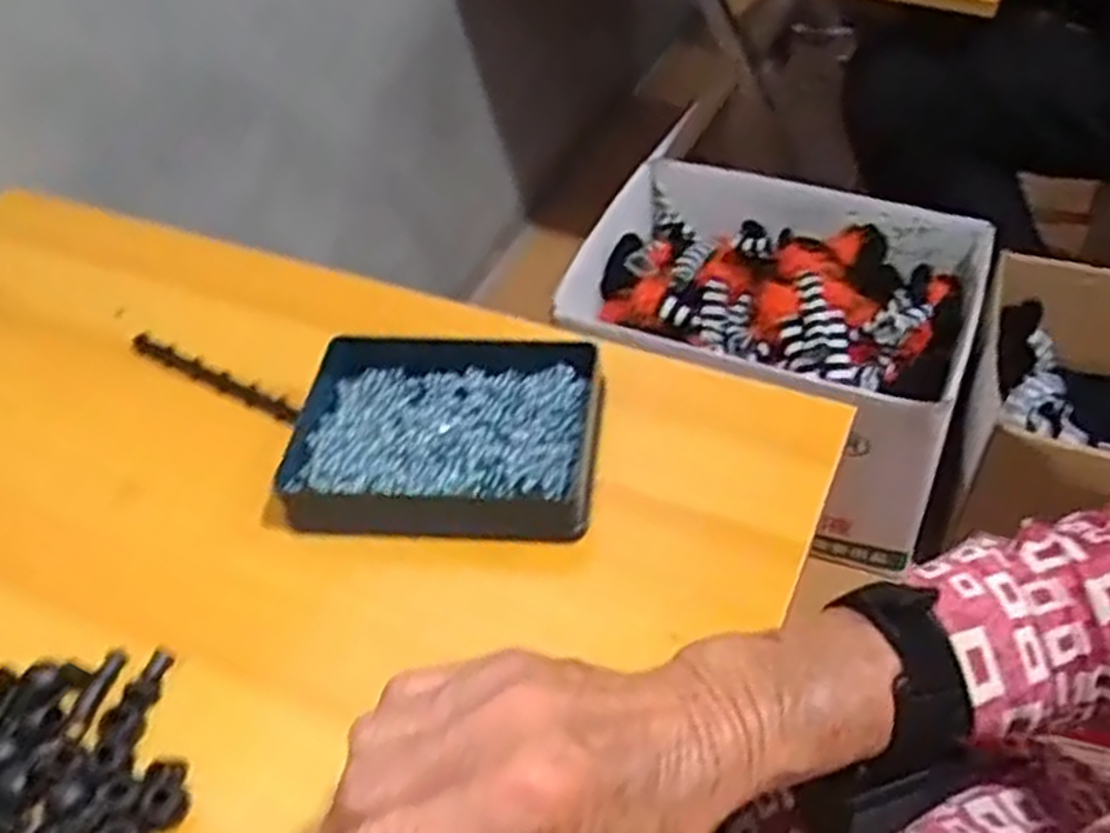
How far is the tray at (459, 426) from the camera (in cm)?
49.3
